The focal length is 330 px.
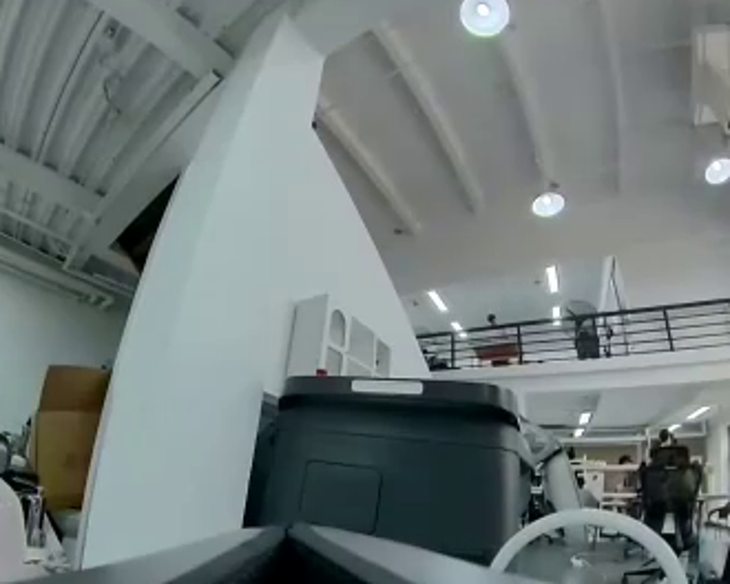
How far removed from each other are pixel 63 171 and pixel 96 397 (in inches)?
76.20

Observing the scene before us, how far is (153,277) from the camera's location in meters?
0.661

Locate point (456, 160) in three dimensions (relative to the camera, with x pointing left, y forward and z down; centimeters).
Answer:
(-169.6, 620.0, -239.8)

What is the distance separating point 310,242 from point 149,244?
1.378m

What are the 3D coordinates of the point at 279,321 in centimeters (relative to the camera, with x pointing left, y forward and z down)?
(51.9, 200.8, 17.6)

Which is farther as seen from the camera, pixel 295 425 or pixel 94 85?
pixel 94 85

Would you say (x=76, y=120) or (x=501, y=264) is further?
(x=501, y=264)

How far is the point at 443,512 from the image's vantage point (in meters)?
0.511

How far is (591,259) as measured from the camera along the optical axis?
606.2 cm

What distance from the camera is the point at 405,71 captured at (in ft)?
15.940

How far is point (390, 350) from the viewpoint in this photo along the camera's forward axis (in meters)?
2.843

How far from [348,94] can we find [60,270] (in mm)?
4833

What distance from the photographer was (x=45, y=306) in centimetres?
259.8

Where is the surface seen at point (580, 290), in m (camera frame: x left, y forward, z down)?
(-4.406, 6.636, -0.157)

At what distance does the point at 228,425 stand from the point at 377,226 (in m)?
6.716

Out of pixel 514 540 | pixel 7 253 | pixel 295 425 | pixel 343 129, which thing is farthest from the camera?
pixel 343 129

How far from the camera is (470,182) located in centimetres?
661.3

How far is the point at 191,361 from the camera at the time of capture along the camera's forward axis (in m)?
0.518

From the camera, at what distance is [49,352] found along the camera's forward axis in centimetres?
252.1

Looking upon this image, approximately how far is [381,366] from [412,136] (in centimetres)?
470.7

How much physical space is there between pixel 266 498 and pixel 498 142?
21.753 ft

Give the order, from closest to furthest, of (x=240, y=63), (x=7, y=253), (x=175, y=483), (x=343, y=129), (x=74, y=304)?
(x=175, y=483) < (x=240, y=63) < (x=7, y=253) < (x=74, y=304) < (x=343, y=129)

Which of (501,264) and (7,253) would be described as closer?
(7,253)
